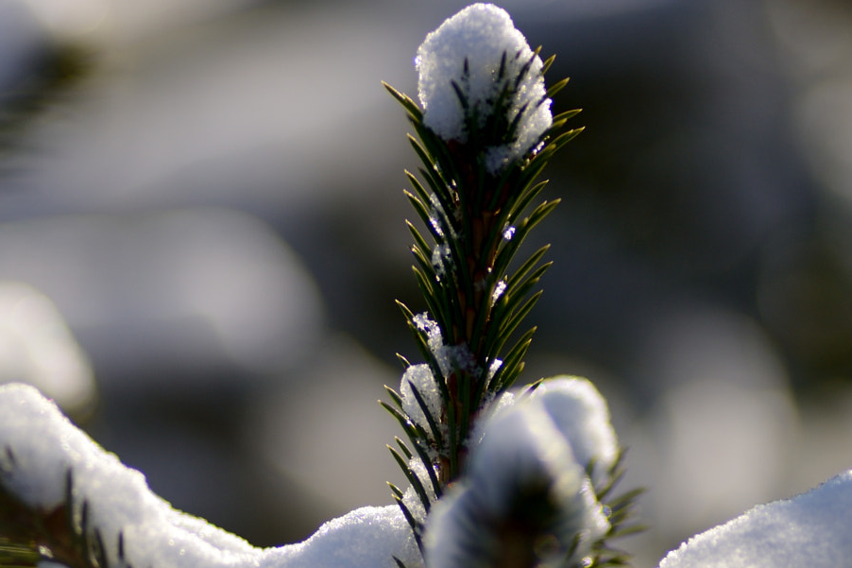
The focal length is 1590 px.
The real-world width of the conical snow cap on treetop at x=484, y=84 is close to 0.7 inches.
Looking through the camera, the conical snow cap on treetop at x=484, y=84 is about 9.1 inches away.
